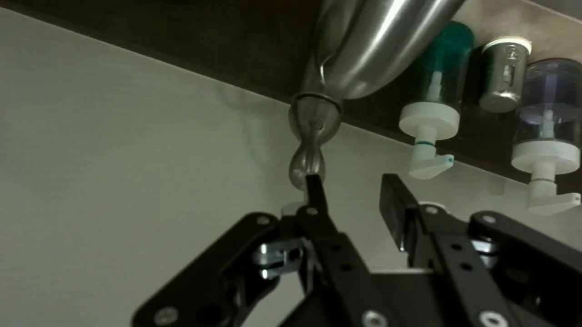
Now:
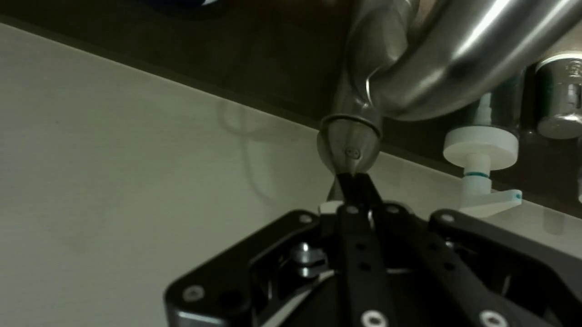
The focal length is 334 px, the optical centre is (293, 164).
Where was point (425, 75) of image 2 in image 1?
[349, 68]
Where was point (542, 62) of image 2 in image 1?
[486, 45]
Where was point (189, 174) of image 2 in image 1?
[179, 146]
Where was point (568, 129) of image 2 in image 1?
[502, 104]
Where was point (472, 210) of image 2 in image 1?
[418, 173]
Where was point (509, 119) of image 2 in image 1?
[453, 96]
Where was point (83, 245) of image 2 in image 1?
[89, 208]
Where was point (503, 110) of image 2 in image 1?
[449, 88]
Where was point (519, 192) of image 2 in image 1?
[451, 157]
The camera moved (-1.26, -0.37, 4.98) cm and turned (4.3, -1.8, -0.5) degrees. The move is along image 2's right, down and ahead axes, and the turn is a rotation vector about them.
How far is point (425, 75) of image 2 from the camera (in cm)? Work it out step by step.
In image 1: (349, 68)
Lens distortion: small
With the camera's turn undone = (349, 68) rotated by (-4.3, 1.8, 0.5) degrees = (359, 95)
Shift in x = 359 - 425 = -66 px
Pixels from centre = 359 - 293 = 66 px
Depth = (focal length · move right - pixels from centre · move ahead) / shift = (334 · (-1.26) - 66 · 4.98) / (-66) = (-420.84 - 328.68) / (-66) = -749.52 / (-66) = 11.4 cm
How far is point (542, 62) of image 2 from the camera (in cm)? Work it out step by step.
In image 1: (486, 45)
Lens distortion: small
With the camera's turn undone = (486, 45) rotated by (-4.3, 1.8, 0.5) degrees = (496, 72)
Shift in x = 496 - 542 = -46 px
Pixels from centre = 496 - 293 = 203 px
Depth = (focal length · move right - pixels from centre · move ahead) / shift = (334 · (-1.26) - 203 · 4.98) / (-46) = (-420.84 - 1010.94) / (-46) = -1431.78 / (-46) = 31.1 cm
